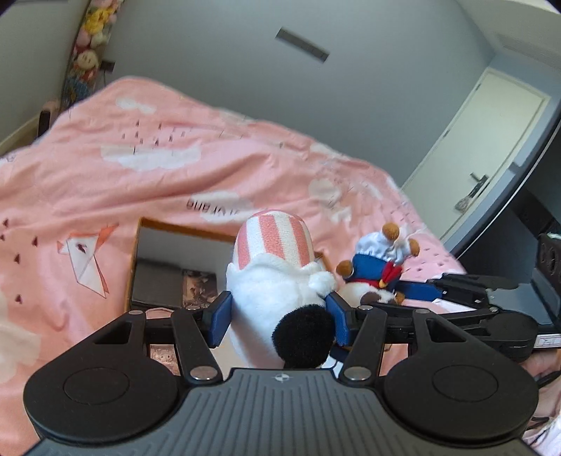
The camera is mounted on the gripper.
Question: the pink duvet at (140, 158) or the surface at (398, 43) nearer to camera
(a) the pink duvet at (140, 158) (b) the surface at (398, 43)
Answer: a

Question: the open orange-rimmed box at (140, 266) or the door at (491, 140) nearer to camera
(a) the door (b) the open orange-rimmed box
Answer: b

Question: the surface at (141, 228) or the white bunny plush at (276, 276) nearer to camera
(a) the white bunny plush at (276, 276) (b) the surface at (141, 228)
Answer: a

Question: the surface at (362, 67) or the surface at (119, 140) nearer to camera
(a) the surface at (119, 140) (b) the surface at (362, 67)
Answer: a

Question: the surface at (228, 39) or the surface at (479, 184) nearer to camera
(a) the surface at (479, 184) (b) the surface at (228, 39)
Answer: b

